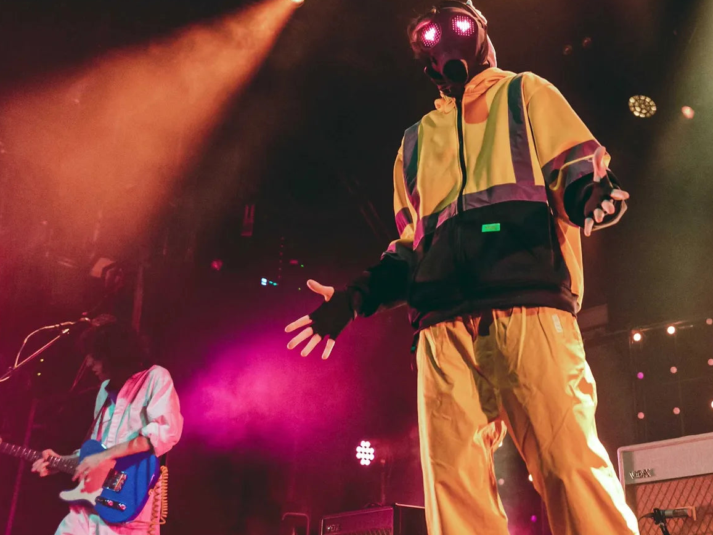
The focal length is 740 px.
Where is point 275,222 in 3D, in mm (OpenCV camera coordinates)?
(-791, -443, 7282)

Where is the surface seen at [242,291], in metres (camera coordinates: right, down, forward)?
(-1.06, 0.22, 6.96)

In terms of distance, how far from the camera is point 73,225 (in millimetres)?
6360

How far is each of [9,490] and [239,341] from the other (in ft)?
7.08

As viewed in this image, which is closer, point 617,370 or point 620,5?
point 620,5

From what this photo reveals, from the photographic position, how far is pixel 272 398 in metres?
6.90

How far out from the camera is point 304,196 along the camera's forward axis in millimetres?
7458

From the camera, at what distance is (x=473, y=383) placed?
5.94 feet

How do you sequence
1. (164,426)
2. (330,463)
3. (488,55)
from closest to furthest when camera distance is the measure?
(488,55) < (164,426) < (330,463)

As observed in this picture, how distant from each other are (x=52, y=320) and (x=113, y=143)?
61.5 inches

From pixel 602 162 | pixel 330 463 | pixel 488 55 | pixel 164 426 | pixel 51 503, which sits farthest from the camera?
pixel 330 463

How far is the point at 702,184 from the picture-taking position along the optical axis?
7004mm

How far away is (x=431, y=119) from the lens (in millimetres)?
2227

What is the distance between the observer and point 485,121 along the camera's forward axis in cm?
209

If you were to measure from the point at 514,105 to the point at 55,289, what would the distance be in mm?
5194

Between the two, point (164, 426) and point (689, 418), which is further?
point (689, 418)

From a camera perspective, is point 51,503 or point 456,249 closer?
point 456,249

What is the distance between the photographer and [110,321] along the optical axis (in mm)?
5244

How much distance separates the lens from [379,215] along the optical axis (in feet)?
25.6

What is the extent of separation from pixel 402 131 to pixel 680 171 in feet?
8.91

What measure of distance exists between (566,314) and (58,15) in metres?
5.17

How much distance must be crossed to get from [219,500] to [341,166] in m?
3.30

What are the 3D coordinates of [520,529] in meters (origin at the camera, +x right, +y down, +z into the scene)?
(1.56, 2.49, 6.95)
